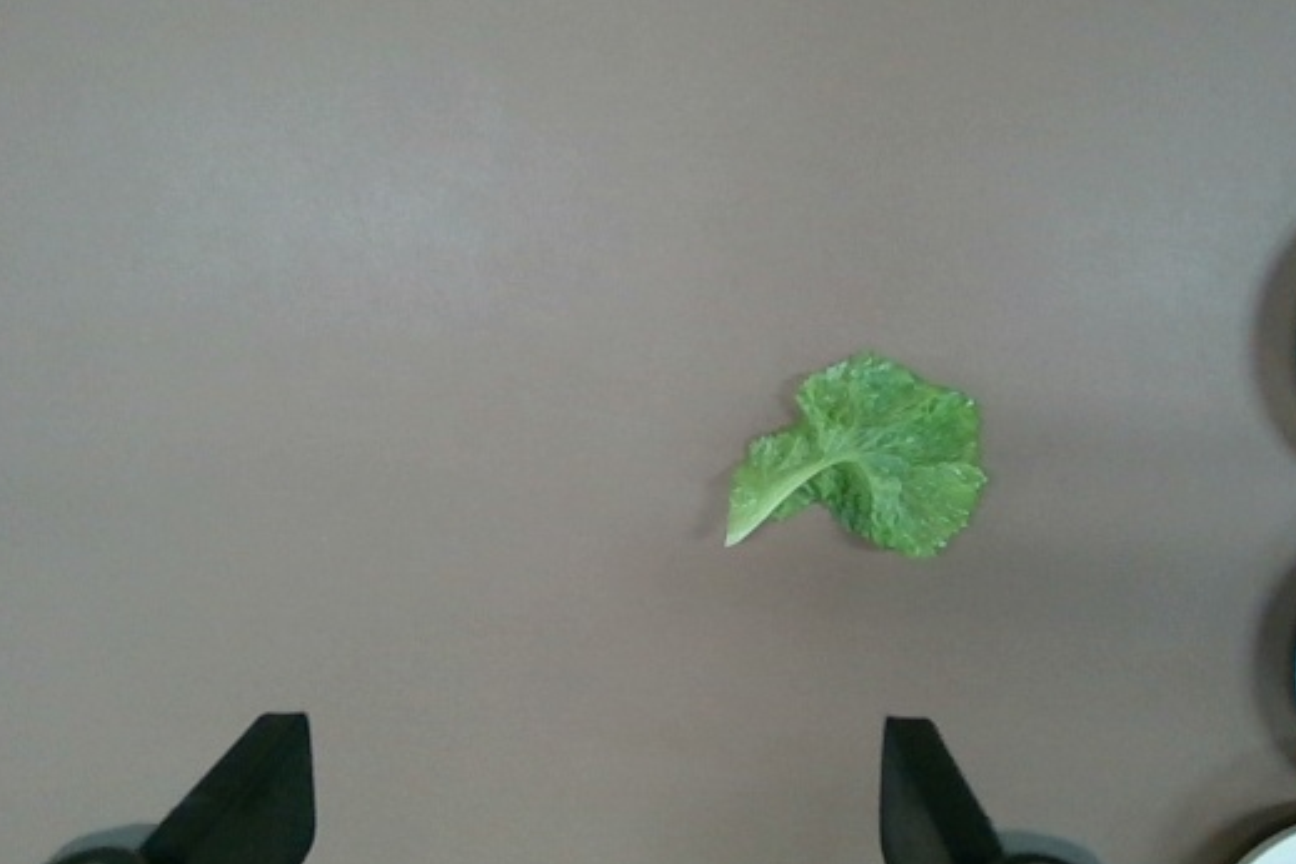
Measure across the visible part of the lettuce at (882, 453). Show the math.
Real span ≈ 14.2 cm
Endpoints: (750, 446), (977, 459)
Apparent span = √((977 − 750)² + (459 − 446)²) = 227 px
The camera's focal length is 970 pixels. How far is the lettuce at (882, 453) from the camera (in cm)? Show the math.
Depth = focal length × real span / apparent span = 970 × 14.2 / 227 = 60.7 cm
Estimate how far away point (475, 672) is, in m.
0.64
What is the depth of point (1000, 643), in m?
0.63
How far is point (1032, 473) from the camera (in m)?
0.62
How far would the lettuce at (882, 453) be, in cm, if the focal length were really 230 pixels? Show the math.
Depth = focal length × real span / apparent span = 230 × 14.2 / 227 = 14.4 cm
